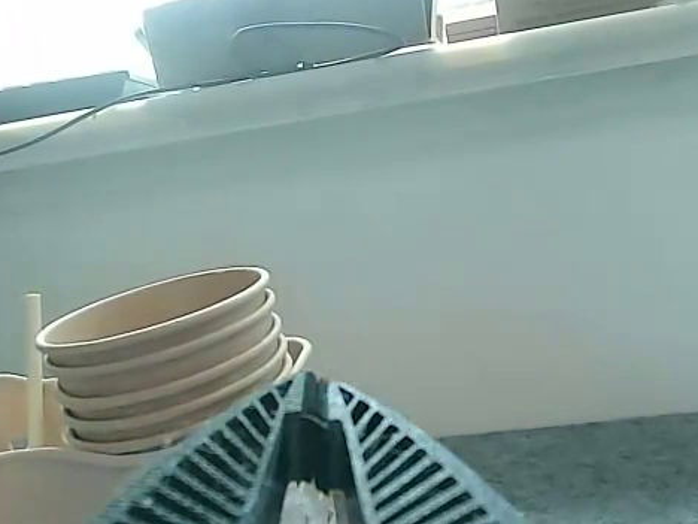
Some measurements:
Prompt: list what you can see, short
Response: beige stacked containers, thin stick, gripper fingers, boxes, cable, pale wall, grey surface

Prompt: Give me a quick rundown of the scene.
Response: The open gripper with slatted fingers points toward a pale wall with a ledge along the top. To the left there's a tilted stack of beige containers on a grey speckled surface, with a thin upright stick beside it. Boxes and a dark cable sit up on the ledge.

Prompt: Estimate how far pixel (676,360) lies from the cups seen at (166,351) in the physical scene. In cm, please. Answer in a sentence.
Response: A straight line from the cups seen at (166,351) to pixel (676,360) would be 39.7 centimeters long.

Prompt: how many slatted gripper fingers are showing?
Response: There are two gripper fingers showing.

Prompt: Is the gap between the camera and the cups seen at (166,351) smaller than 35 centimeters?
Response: yes

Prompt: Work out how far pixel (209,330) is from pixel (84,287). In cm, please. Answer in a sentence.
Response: The real-world distance between pixel (209,330) and pixel (84,287) is approximately 36.4 centimeters.

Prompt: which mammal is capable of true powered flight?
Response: the bat

